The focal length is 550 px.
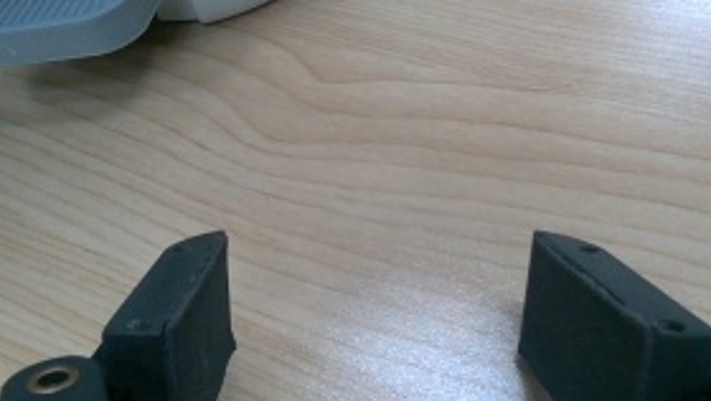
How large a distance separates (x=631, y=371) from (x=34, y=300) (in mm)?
127

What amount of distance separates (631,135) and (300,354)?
0.094m

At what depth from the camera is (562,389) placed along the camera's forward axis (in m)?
0.082

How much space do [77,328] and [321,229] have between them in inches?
2.40

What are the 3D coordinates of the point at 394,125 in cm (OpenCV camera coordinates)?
(1.0, -1.9, 14.8)

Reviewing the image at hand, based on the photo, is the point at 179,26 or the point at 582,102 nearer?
the point at 582,102

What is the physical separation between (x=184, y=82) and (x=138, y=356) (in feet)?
0.392

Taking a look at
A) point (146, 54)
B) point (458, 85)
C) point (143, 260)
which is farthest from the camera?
point (146, 54)

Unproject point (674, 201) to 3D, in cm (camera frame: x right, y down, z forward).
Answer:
(7.0, 0.0, 12.5)

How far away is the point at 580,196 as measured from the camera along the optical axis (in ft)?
0.420

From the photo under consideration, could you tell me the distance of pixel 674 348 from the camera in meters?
0.064

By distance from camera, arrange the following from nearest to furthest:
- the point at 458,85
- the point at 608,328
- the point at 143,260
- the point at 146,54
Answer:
the point at 608,328
the point at 143,260
the point at 458,85
the point at 146,54

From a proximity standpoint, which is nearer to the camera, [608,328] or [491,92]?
[608,328]

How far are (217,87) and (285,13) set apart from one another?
37mm

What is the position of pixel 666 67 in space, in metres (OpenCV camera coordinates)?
(0.080, -0.034, 0.149)

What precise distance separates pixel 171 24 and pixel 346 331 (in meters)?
0.128

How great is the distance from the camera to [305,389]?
0.354ft

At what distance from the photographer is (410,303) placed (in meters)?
0.117

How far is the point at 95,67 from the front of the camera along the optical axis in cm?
17.8

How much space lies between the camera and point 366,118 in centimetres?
15.1

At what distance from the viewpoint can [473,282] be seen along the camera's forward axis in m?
0.118

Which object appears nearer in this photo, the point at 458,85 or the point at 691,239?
the point at 691,239

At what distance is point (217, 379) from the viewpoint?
0.300 feet
